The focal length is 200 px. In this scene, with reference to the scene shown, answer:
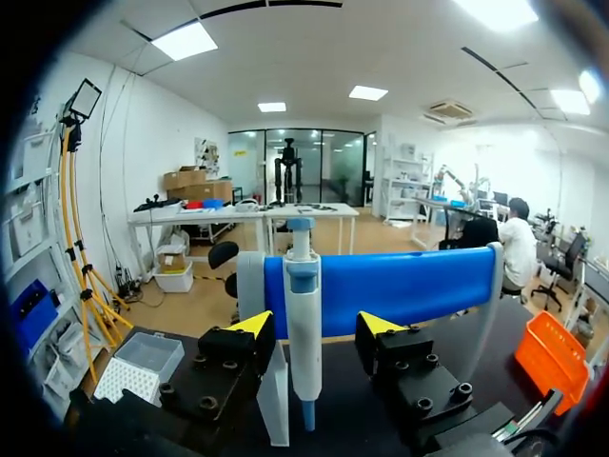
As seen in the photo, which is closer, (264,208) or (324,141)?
(264,208)

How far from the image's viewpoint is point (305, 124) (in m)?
4.995

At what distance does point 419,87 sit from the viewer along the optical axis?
86.03 inches

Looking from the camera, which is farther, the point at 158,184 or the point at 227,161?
the point at 227,161

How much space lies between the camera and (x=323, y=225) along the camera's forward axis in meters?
3.993

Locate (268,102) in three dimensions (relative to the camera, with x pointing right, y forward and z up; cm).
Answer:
(-97.1, 351.4, 289.8)

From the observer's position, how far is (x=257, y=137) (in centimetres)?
506.7

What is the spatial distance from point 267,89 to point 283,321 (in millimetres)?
3923

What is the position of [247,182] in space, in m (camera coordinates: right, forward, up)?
(-1.910, 5.430, 1.613)

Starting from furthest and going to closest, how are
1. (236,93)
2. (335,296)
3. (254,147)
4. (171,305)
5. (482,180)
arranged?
(254,147) → (236,93) → (482,180) → (171,305) → (335,296)

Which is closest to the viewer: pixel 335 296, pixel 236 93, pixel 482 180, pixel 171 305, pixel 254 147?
pixel 335 296

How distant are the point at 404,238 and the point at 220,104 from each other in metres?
4.521

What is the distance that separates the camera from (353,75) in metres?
2.261

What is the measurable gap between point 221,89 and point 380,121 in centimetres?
352.9

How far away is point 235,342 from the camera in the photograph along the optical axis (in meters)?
0.072

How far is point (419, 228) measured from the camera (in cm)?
385.8

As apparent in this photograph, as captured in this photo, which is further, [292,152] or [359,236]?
[359,236]

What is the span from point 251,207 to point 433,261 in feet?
5.310

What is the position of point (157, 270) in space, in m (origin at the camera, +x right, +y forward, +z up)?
(-1.622, 1.607, -0.334)

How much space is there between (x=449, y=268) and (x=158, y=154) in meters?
3.371

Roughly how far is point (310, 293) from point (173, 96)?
12.552ft

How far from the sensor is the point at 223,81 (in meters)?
2.199

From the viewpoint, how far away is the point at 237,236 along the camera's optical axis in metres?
3.315
